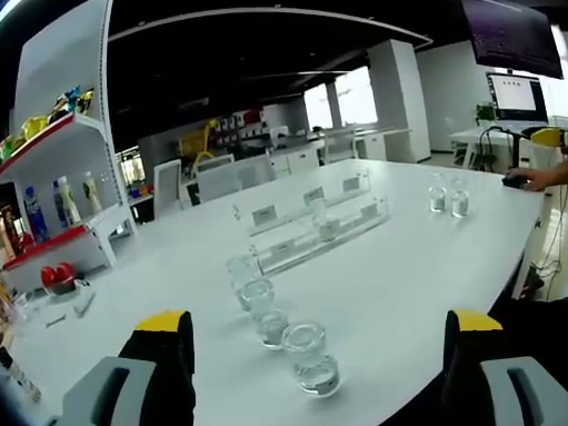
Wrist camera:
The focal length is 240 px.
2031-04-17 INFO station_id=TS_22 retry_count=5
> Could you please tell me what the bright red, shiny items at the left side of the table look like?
They look like a pair of small, rounded red objects sitting together in a dark holder.
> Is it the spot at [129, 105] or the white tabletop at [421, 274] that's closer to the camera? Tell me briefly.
The white tabletop at [421, 274].
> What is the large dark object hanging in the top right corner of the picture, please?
A flat display screen
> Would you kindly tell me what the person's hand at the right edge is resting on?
A dark computer mouse
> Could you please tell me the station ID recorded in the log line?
The station ID recorded in the log line is TS_22.
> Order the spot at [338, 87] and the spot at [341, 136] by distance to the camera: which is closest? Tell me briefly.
The spot at [341, 136] is the nearer one.
